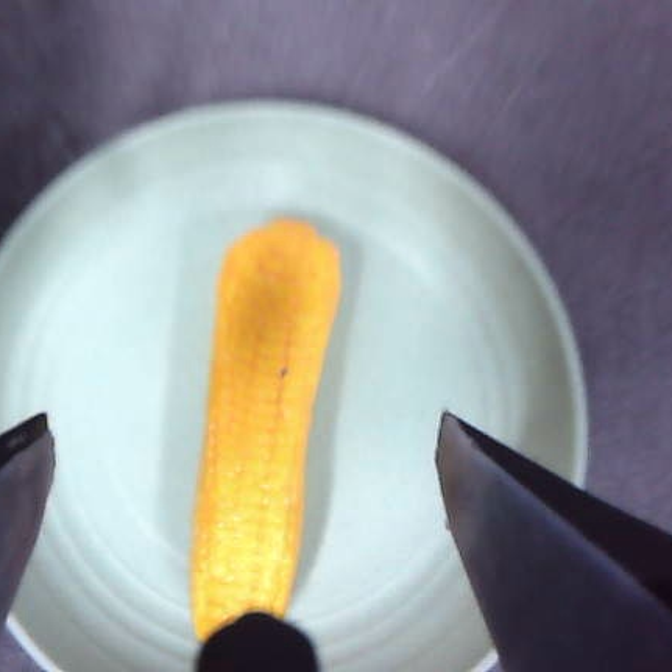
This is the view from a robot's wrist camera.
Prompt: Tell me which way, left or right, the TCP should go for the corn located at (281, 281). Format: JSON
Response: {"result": "right"}

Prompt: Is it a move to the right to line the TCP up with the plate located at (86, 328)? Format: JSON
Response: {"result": false}

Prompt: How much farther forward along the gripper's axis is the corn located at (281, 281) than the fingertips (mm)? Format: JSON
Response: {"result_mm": 87}

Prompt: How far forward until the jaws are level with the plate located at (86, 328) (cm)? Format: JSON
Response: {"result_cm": 11.6}

